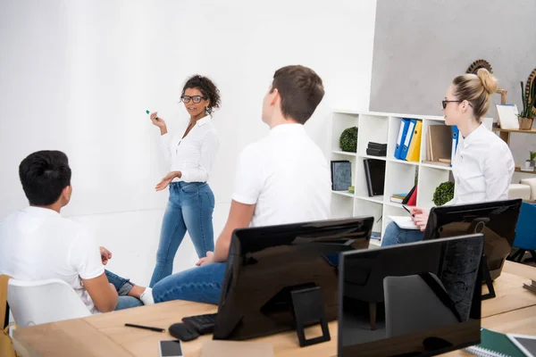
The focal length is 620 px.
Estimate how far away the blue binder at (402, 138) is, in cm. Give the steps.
Opposite edges: (406, 118), (397, 158)
Real size ~ 36.9 cm
Size in the image = sqrt((406 - 397)**2 + (158 - 118)**2) = 41 px
Distance from the camera = focal length * real size / size in the image = 620 * 36.9 / 41 = 558.0 cm
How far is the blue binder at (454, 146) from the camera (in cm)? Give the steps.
Opposite edges: (452, 125), (451, 165)
Real size ~ 32.9 cm
Size in the image = sqrt((452 - 451)**2 + (165 - 125)**2) = 40 px
Distance from the camera = focal length * real size / size in the image = 620 * 32.9 / 40 = 509.9 cm
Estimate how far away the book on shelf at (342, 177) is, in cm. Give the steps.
Opposite edges: (341, 160), (341, 191)
Real size ~ 31.0 cm
Size in the image = 191 - 160 = 31 px
Distance from the camera = focal length * real size / size in the image = 620 * 31.0 / 31 = 620.0 cm
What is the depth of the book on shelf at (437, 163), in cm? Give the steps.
Opposite edges: (422, 163), (450, 162)
Real size ~ 23.1 cm
Size in the image = sqrt((450 - 422)**2 + (163 - 162)**2) = 28 px
Distance from the camera = focal length * real size / size in the image = 620 * 23.1 / 28 = 511.5 cm
